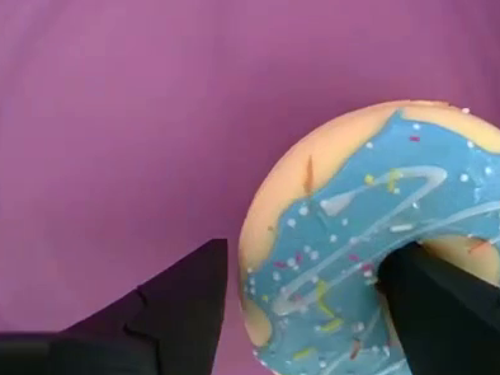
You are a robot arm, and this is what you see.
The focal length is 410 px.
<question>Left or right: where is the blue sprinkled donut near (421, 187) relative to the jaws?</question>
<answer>right</answer>
